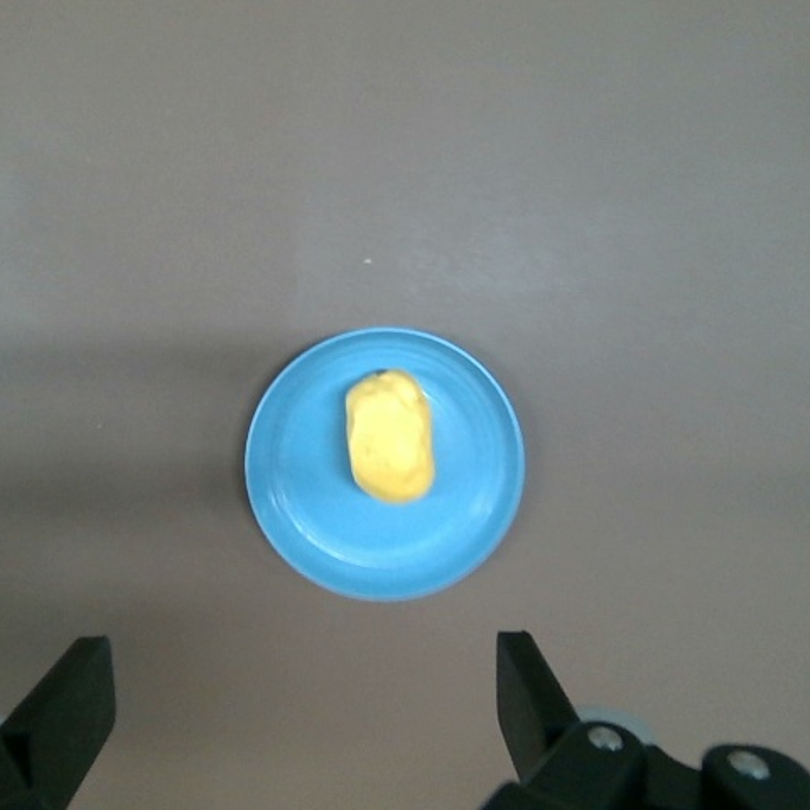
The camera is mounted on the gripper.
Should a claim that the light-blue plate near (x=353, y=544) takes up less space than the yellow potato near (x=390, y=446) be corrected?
yes
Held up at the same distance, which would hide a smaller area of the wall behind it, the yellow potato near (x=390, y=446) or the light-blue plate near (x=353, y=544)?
the yellow potato
